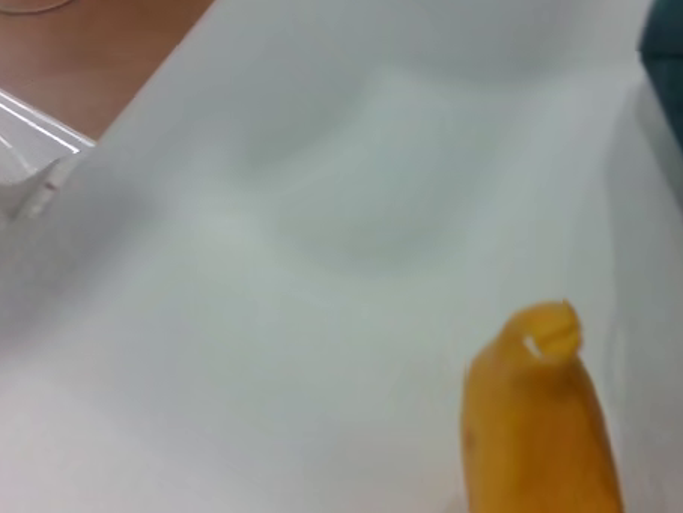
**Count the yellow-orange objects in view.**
Just one.

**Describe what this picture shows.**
A yellow-orange object with a rounded tip pokes up from the bottom edge in front of a pale, whitish surface, with a brown area and something clear and shiny at the left and a dark object at the upper right.

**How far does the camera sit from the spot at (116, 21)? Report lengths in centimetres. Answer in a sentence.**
From where the picture was taken, the spot at (116, 21) is about 107.4 cm away.

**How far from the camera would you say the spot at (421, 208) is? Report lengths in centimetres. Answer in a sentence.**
Judging by eye, the spot at (421, 208) is 27.3 cm from the camera.

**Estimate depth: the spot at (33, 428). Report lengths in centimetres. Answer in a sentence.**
Measured from the camera, the spot at (33, 428) is 24.2 cm away.

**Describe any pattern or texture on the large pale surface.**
The pale surface has no printed pattern, just soft, blurry patches of light and shadow.

